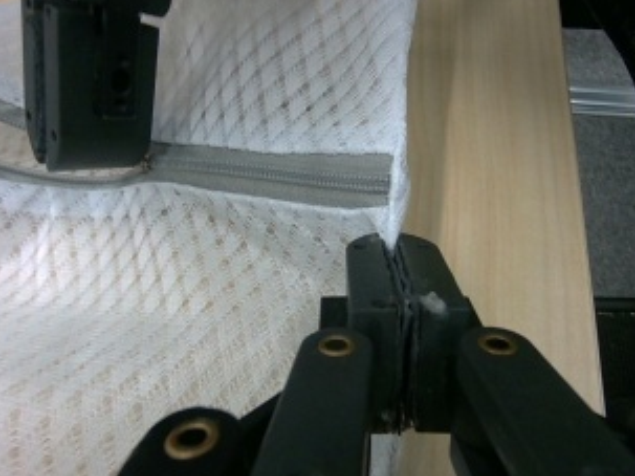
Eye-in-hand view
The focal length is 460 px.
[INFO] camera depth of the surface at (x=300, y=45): 16.3 cm
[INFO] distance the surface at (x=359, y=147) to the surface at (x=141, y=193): 7.2 cm
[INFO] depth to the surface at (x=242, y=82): 16.4 cm
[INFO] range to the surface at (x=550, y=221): 12.9 cm
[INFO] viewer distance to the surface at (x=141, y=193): 15.2 cm
